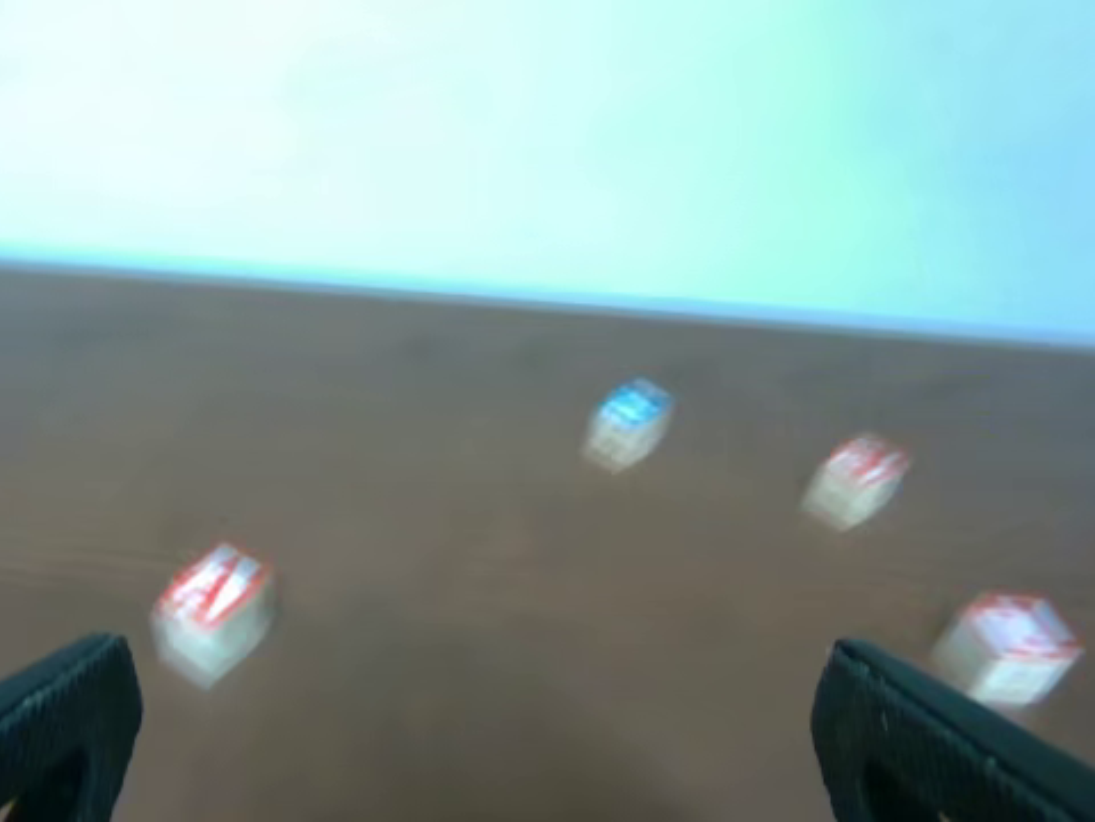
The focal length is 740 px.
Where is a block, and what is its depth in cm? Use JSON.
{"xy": [1004, 654], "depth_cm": 30.8}
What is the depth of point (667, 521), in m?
0.401
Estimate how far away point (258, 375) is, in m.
0.492
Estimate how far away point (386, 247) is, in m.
0.622
